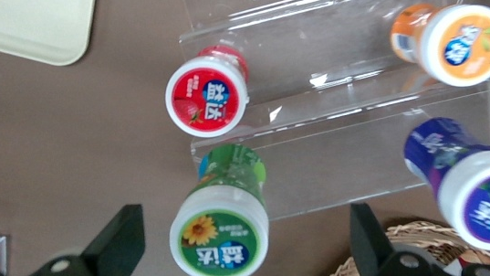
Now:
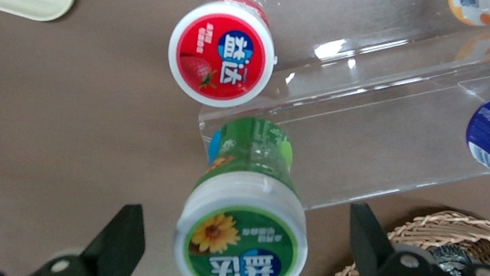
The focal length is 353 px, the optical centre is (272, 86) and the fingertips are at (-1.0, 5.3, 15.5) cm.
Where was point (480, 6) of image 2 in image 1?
[410, 50]
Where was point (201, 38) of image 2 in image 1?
[189, 86]
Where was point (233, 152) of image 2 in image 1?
[215, 171]
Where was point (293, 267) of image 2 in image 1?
[257, 254]
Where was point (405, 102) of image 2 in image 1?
[355, 129]
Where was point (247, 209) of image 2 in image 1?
[222, 211]
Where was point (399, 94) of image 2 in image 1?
[350, 122]
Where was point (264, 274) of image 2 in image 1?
[236, 261]
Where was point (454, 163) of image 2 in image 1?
[397, 176]
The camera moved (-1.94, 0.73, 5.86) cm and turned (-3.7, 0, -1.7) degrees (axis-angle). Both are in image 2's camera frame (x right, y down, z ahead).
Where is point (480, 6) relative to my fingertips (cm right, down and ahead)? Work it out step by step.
Same point in image 1: (410, 50)
Lens distortion: small
Without the rotation = (410, 50) rotated by (3.7, 0, 1.7) degrees = (413, 31)
Disparity in x = 413 − 480 = -67 px
Pixels from centre = 413 − 272 = 141 px
Depth = (focal length × move right − pixels from centre × move ahead) / disparity = (353 × (-1.94) − 141 × 5.86) / (-67) = (-684.82 − 826.26) / (-67) = -1511.08 / (-67) = 22.6 cm
Right of the camera = (x − centre x) × depth / focal length = (480 − 272) × 22.6 / 353 = 13.3 cm
Down from the camera = (y − centre y) × depth / focal length = (6 − 86) × 22.6 / 353 = -5.1 cm
From the fingertips = (right, down, depth) − fingertips = (13.3, -5.1, 22.6) − (-1.0, 5.3, 15.5) = (14.3, -10.4, 7.1) cm
Would the fingertips close on that exact spot? no
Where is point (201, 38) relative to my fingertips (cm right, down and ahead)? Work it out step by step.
Same point in image 1: (189, 86)
Lens distortion: small
Without the rotation = (189, 86) rotated by (3.7, 0, 1.7) degrees = (189, 61)
Disparity in y = 61 − 38 = 23 px
Pixels from centre = 61 − 86 = -25 px
Depth = (focal length × move down − pixels from centre × move ahead) / disparity = (353 × 0.73 − (-25) × 5.86) / 23 = (257.69 − (-146.5)) / 23 = 404.19 / 23 = 17.6 cm
Right of the camera = (x − centre x) × depth / focal length = (201 − 272) × 17.6 / 353 = -3.5 cm
Down from the camera = (y − centre y) × depth / focal length = (38 − 86) × 17.6 / 353 = -2.4 cm
From the fingertips = (right, down, depth) − fingertips = (-3.5, -2.4, 17.6) − (-1.0, 5.3, 15.5) = (-2.5, -7.7, 2.1) cm
Would the fingertips close on that exact spot? no
